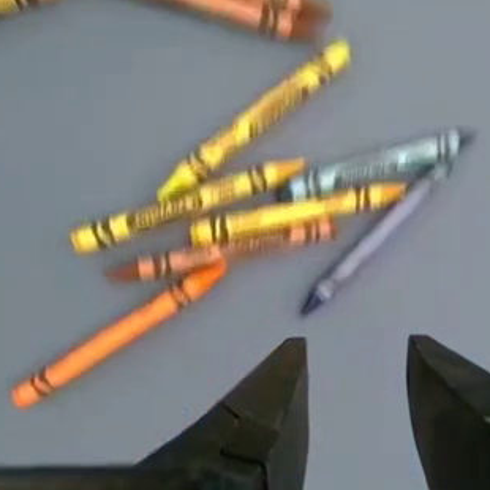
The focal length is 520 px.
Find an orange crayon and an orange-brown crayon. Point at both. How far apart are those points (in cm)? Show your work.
Orange crayon: pixel (158, 266), depth ≈ 19.5 cm
Orange-brown crayon: pixel (130, 327), depth ≈ 19.6 cm
Gap in the image plane ≈ 2.6 cm
Depth gap = 19.6 − 19.5 = 0.1 cm
Total distance = √(gap in the image plane² + depth gap²) = √(2.6² + 0.1²) = 2.6 cm
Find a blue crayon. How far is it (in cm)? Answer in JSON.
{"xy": [400, 162], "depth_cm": 21.8}
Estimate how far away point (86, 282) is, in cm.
19.4
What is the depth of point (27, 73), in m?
0.174
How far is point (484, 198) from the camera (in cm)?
23.8
